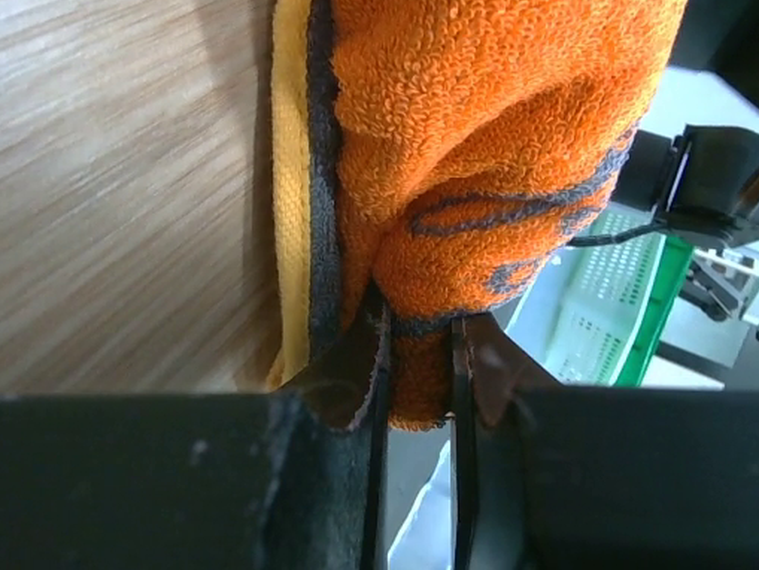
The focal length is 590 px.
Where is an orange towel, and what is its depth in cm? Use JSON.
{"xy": [492, 0], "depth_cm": 8.2}
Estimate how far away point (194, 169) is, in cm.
9.0
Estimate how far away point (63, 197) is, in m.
0.071
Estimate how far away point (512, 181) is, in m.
0.105
